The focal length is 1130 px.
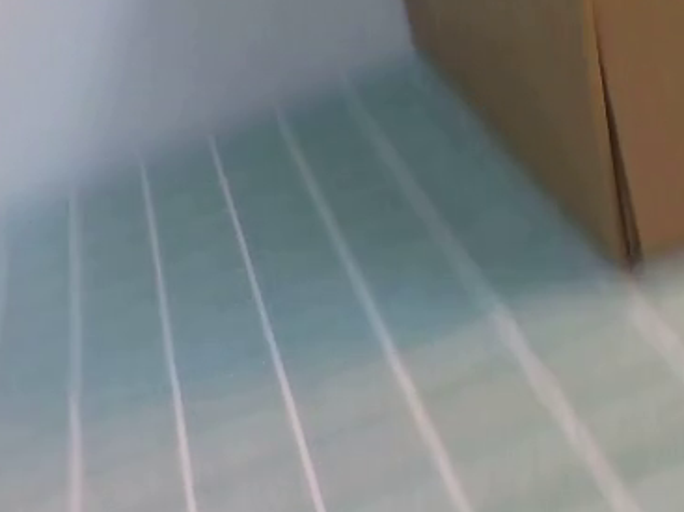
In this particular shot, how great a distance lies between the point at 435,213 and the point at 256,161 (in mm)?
172

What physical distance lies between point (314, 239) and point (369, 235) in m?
0.032

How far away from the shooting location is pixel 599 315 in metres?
0.433

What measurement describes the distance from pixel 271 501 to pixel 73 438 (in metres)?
0.123

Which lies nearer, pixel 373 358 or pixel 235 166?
pixel 373 358

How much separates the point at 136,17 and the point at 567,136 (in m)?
0.319

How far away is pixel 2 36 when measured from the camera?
26.34 inches

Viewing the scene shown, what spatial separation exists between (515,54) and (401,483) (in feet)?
0.693

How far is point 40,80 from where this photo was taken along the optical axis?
0.685 meters

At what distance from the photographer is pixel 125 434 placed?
1.562 ft

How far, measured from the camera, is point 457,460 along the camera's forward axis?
0.389 meters

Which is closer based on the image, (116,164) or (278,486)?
(278,486)

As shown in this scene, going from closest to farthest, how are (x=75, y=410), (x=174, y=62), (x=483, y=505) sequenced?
(x=483, y=505) → (x=75, y=410) → (x=174, y=62)

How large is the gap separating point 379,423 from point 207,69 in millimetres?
347

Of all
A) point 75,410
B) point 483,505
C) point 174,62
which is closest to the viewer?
point 483,505

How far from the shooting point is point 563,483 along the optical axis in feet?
1.185

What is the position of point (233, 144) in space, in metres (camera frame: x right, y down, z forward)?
(-0.068, -0.071, 0.727)

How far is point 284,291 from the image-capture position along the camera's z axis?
537 millimetres

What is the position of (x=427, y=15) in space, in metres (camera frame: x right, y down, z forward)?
(0.049, -0.137, 0.654)

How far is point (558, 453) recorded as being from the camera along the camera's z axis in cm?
37.4

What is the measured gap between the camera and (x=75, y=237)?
2.233 feet

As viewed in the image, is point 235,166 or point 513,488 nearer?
point 513,488

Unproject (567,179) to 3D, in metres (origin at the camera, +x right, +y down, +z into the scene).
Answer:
(0.096, -0.032, 0.481)
